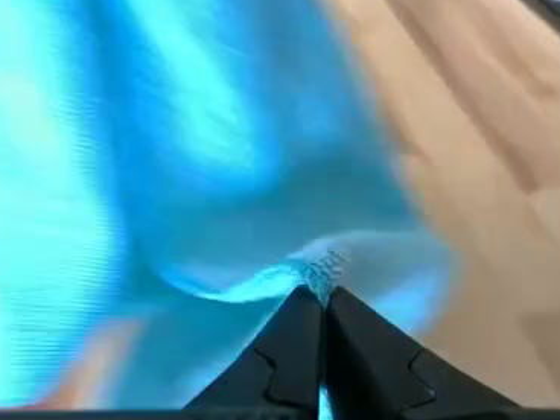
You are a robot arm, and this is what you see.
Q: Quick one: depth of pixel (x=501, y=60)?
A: 36.1 cm
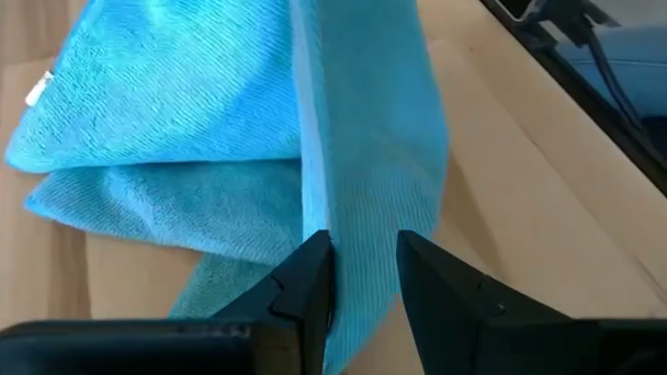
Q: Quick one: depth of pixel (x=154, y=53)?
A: 17.0 cm
